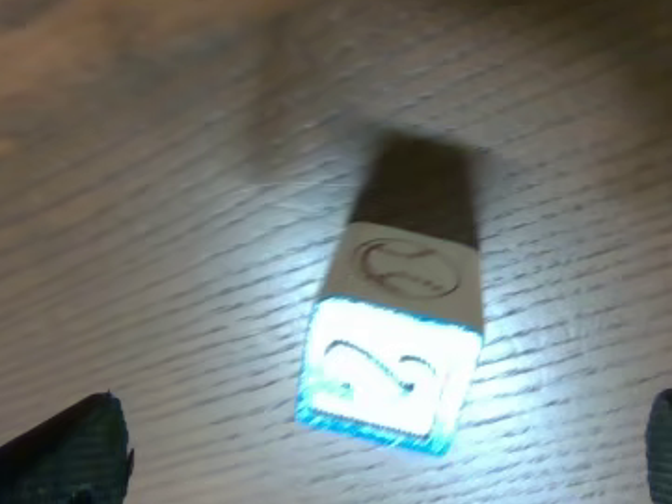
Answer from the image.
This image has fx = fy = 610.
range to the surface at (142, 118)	127 millimeters
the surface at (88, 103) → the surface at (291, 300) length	60 millimeters
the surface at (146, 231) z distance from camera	139 millimeters
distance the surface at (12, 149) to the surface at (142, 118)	33 millimeters
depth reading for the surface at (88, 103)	128 millimeters
